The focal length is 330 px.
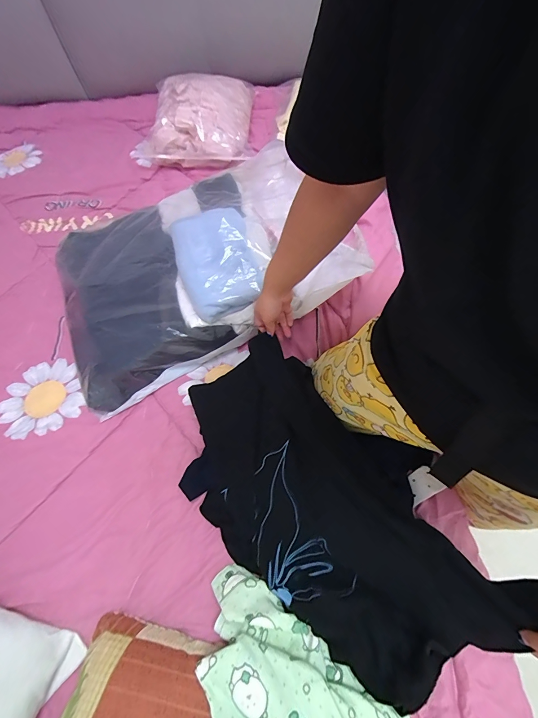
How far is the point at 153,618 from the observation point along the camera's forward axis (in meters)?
0.531

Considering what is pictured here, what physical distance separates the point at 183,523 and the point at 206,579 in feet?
0.316

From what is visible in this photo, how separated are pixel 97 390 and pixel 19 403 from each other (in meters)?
0.197

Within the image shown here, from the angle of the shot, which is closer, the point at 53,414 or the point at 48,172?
the point at 53,414

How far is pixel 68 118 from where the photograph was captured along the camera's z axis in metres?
1.052

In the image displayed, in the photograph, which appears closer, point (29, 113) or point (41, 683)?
point (41, 683)

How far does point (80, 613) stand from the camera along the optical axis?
540 millimetres

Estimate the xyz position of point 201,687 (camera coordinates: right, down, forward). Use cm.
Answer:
(-9.0, 44.0, 44.4)

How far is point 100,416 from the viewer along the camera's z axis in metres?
0.668

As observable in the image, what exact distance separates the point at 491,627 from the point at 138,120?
144.1cm

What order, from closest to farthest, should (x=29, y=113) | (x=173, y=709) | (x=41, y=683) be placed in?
(x=173, y=709) < (x=41, y=683) < (x=29, y=113)

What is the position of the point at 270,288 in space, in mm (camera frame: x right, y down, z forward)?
(3, -118, 557)

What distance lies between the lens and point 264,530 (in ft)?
1.810

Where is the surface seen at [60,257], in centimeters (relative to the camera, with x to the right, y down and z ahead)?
(-48.1, -23.4, 76.4)

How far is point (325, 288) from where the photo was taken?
0.680 metres

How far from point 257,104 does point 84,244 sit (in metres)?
0.675

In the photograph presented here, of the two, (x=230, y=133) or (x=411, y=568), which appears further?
(x=230, y=133)

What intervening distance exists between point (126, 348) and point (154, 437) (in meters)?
0.184

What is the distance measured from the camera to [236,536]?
0.567 metres

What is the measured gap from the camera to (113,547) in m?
0.579

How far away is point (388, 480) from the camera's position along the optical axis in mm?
560

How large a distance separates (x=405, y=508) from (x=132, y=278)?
2.213 feet

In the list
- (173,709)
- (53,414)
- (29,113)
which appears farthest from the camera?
(29,113)
